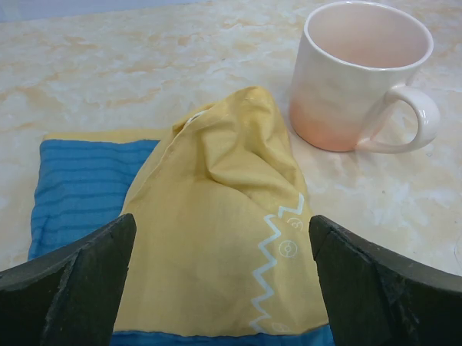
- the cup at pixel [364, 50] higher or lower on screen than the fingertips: Higher.
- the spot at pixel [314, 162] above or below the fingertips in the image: Above.
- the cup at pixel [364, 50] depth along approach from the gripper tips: 17 centimetres.
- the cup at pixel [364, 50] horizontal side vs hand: Right.
